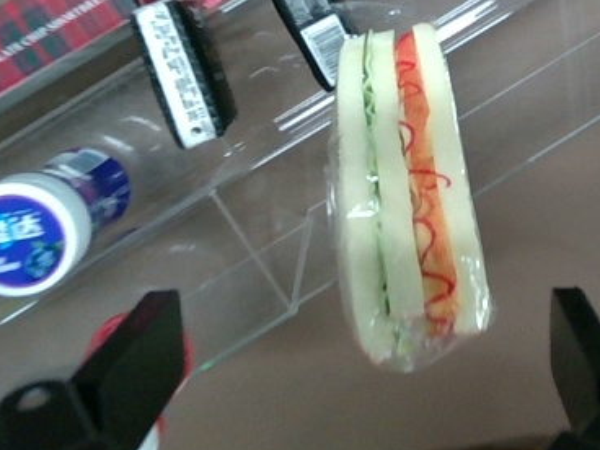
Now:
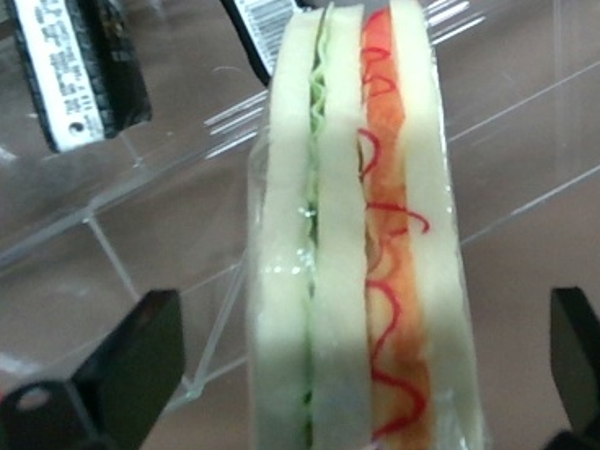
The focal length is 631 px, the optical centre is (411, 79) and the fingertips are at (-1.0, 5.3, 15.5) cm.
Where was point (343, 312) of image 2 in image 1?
[400, 238]
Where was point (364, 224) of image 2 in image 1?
[408, 183]
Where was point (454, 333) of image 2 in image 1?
[470, 246]
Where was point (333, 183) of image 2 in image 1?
[385, 158]
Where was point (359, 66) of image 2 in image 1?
[395, 76]
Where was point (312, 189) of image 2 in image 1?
[372, 163]
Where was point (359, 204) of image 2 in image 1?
[404, 171]
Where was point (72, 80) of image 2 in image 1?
[191, 97]
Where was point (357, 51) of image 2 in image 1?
[393, 65]
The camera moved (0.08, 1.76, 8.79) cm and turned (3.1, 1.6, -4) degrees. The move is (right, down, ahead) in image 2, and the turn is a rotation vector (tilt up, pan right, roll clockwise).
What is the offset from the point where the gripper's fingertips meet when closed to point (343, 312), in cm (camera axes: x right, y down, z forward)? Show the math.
Same point in image 1: (400, 238)
Lens distortion: small
Corrected for the turn = (400, 238) rotated by (-3.1, -1.6, 4) degrees = (370, 273)
Parallax in y = 273 − 312 = -39 px
Pixels from centre = 273 − 79 = 194 px
Depth = (focal length × move down − pixels from centre × move ahead) / parallax = (631 × 1.76 − 194 × 8.79) / (-39) = (1110.56 − 1705.26) / (-39) = -594.7 / (-39) = 15.2 cm
Right of the camera = (x − centre x) × depth / focal length = (343 − 411) × 15.2 / 631 = -1.6 cm
Down from the camera = (y − centre y) × depth / focal length = (312 − 79) × 15.2 / 631 = 5.6 cm
From the fingertips = (right, down, depth) − fingertips = (-1.6, 5.6, 15.2) − (-1.0, 5.3, 15.5) = (-0.6, 0.3, -0.3) cm
Between the fingers? yes
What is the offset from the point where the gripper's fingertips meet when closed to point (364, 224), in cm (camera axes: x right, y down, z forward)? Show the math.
Same point in image 1: (408, 183)
Lens distortion: small
Corrected for the turn = (408, 183) rotated by (-3.1, -1.6, 4) degrees = (382, 217)
Parallax in x = 382 − 364 = 18 px
Pixels from centre = 382 − 411 = -29 px
Depth = (focal length × move right − pixels from centre × move ahead) / parallax = (631 × 0.08 − (-29) × 8.79) / 18 = (50.48 − (-254.91)) / 18 = 305.39 / 18 = 17.0 cm
Right of the camera = (x − centre x) × depth / focal length = (364 − 411) × 17.0 / 631 = -1.3 cm
Down from the camera = (y − centre y) × depth / focal length = (224 − 79) × 17.0 / 631 = 3.9 cm
From the fingertips = (right, down, depth) − fingertips = (-1.3, 3.9, 17.0) − (-1.0, 5.3, 15.5) = (-0.3, -1.4, 1.5) cm
Between the fingers? no
